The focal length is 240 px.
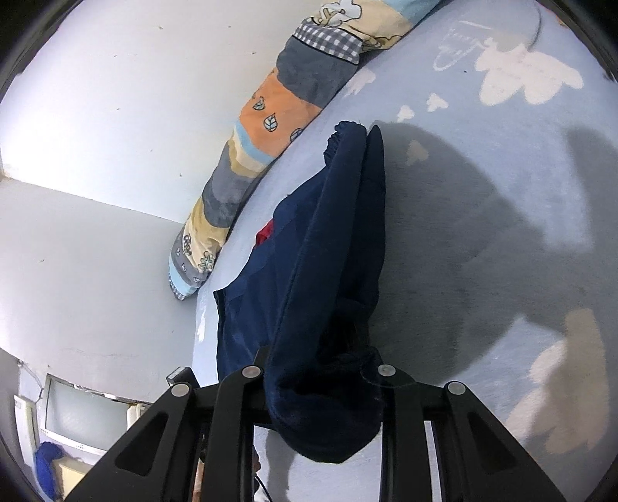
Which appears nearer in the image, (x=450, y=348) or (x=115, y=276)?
(x=450, y=348)

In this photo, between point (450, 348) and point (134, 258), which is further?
point (134, 258)

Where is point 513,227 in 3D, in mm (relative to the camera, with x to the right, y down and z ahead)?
(128, -21, 110)

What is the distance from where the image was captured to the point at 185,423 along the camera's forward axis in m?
0.048

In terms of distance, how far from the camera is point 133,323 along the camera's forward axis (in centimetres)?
81.7

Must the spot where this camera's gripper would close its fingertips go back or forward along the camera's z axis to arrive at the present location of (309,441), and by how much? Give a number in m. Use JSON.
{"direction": "back", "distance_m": 0.070}

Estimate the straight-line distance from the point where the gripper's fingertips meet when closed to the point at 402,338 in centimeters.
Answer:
7.6

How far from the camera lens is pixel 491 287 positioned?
4.58 inches

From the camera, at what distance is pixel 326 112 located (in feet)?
1.218

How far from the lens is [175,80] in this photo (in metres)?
0.619

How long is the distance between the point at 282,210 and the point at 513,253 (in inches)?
10.44

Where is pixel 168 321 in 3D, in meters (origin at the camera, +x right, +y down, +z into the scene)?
(-0.686, 0.291, 0.939)

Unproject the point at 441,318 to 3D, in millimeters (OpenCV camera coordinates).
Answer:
(87, 40, 140)

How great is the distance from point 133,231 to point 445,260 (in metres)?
1.420

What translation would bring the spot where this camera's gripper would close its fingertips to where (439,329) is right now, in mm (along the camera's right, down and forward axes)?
(84, 11, 10)

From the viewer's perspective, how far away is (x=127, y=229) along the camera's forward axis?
1013 millimetres

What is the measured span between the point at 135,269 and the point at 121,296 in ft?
0.553

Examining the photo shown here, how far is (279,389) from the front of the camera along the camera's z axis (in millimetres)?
69

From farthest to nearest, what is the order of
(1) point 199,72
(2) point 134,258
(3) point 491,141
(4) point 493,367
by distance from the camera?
(2) point 134,258 > (1) point 199,72 > (3) point 491,141 > (4) point 493,367

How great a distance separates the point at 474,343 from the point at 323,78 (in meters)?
0.436

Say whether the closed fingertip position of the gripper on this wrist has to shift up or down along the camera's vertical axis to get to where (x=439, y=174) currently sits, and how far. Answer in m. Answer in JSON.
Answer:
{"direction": "up", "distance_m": 0.106}

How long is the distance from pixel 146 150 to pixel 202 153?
30.0cm

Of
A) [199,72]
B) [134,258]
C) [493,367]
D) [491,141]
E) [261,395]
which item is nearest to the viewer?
[261,395]

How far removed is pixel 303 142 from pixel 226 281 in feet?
1.256

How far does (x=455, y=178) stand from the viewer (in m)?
0.153

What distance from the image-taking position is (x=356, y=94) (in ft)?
1.018

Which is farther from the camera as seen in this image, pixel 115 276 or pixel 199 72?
pixel 115 276
